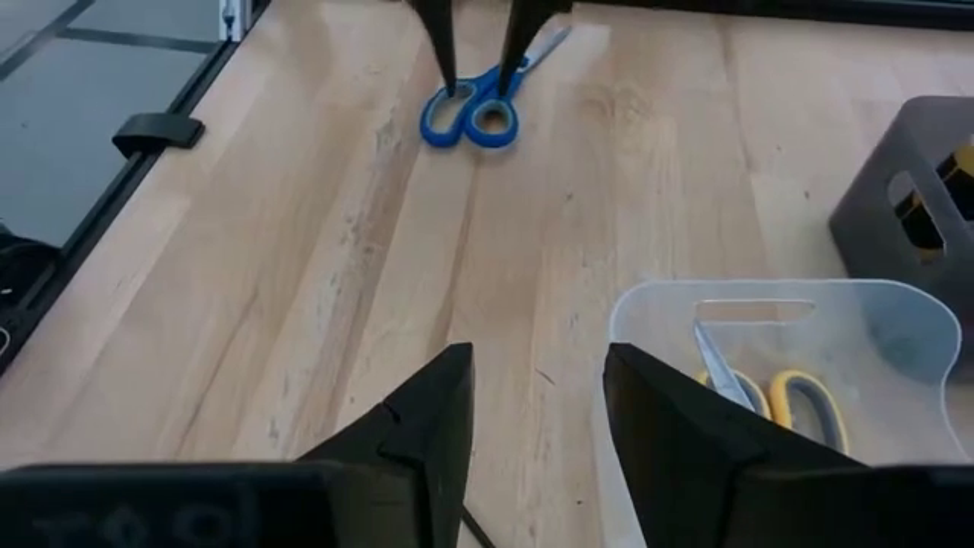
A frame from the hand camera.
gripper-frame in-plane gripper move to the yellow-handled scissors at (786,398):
right: 13.5 centimeters / down: 8.5 centimeters
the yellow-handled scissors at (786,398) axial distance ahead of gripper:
10.7 centimeters
